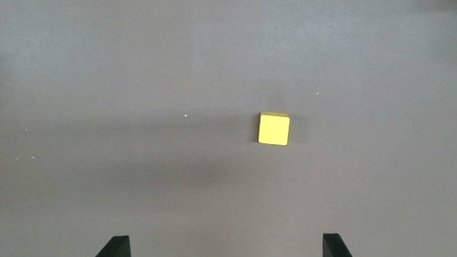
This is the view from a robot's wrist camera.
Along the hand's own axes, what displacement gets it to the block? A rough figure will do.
right by 6 centimeters, up by 0 centimeters, forward by 40 centimeters
